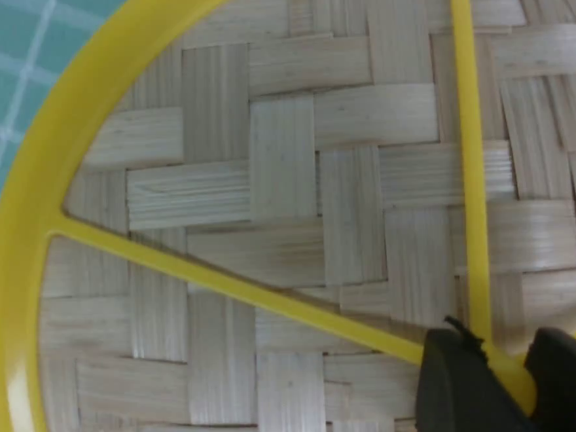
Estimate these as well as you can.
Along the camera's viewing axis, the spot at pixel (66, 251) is 14.1 cm out.
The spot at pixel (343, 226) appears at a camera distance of 13.4 cm.
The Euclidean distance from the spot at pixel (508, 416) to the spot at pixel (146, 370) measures 8.1 cm.
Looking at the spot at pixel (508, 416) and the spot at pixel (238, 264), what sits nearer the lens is the spot at pixel (508, 416).
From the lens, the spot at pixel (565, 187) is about 13.3 cm away.
